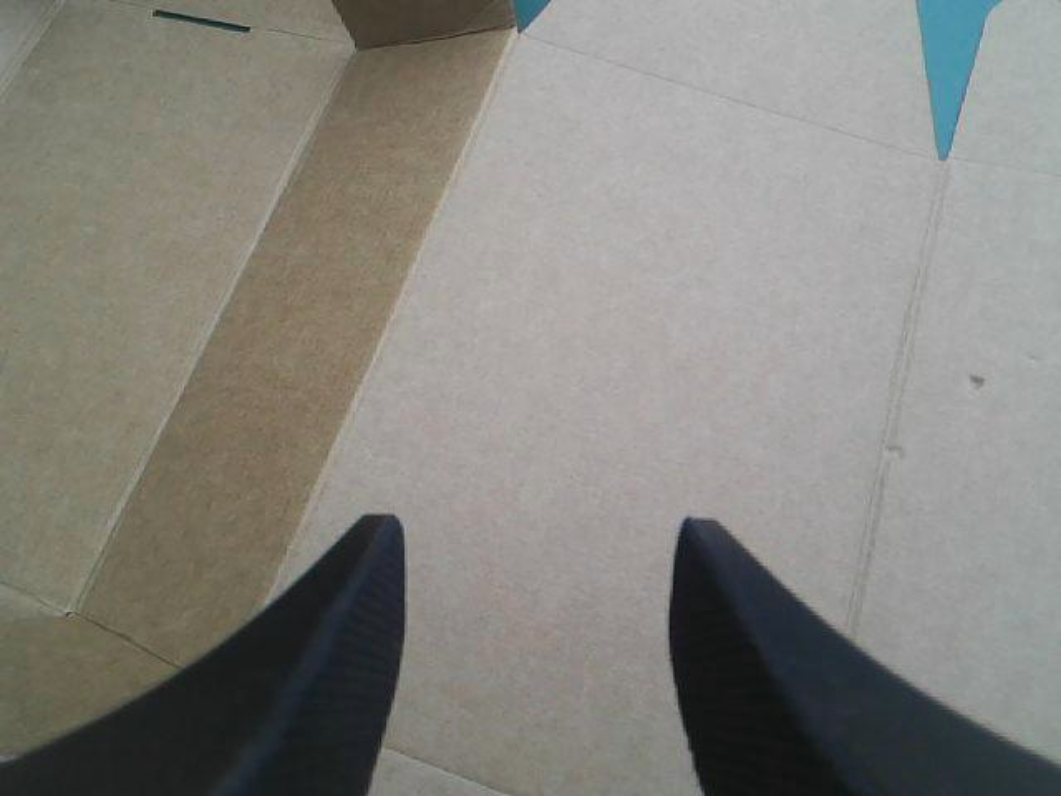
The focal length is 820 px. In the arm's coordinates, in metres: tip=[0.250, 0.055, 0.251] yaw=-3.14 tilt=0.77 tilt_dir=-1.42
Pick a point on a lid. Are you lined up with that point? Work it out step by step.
Lid: at (698, 299)
Going straight down, the gripper lands at: (598, 648)
Error right in the image ≈ 0.041 m
Error up in the image ≈ 0.130 m
Image right, in the arm's axes = (cos(yaw), sin(yaw)) = (cos(-3.14), sin(-3.14)) = (-1.000, -0.002)
Image up, in the arm's axes = (-sin(yaw), cos(yaw)) = (0.002, -1.000)
Move = error right * image right + error up * image up = 0.041 * (-1.000, -0.002) + 0.130 * (0.002, -1.000) = (-0.041, -0.130) m
New position = tip + move = (0.250, 0.055) + (-0.041, -0.130) = (0.209, -0.075) m
Distance to move = sqrt((-0.041)^2 + (-0.130)^2) = 0.136 m
Lined up (within 0.02 m)? 0.136 >= 0.02, so no
